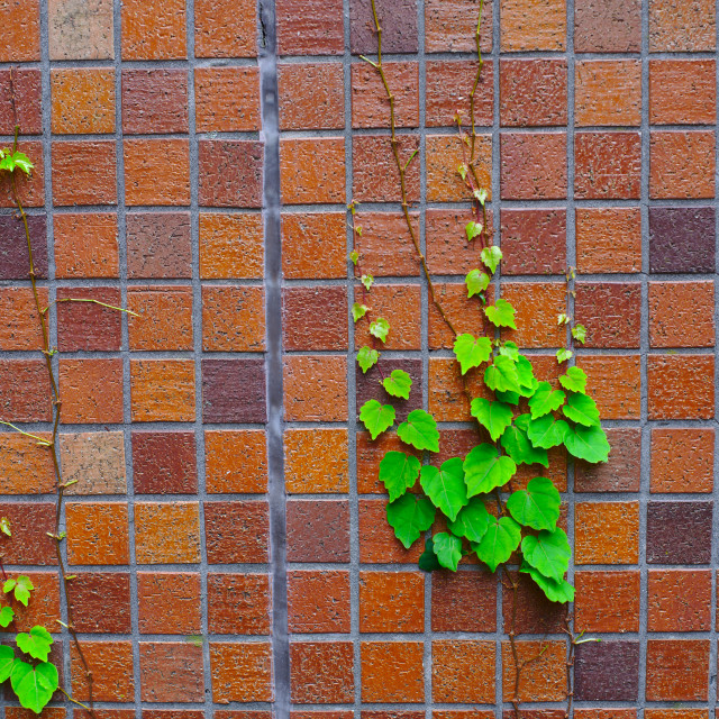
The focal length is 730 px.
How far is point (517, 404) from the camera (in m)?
1.098
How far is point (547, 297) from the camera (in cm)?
109.8
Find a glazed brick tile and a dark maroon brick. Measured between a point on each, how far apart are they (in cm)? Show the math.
Glazed brick tile: at (681, 164), depth ≈ 108.4 cm
Dark maroon brick: at (234, 391), depth ≈ 111.0 cm
Gap in the image plane ≈ 74.6 cm
Depth gap = 111.0 − 108.4 = 2.6 cm
Total distance = √(gap in the image plane² + depth gap²) = √(74.6² + 2.6²) = 74.6 cm
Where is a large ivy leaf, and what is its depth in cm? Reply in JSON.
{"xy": [445, 487], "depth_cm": 108.8}
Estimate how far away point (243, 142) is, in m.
1.094
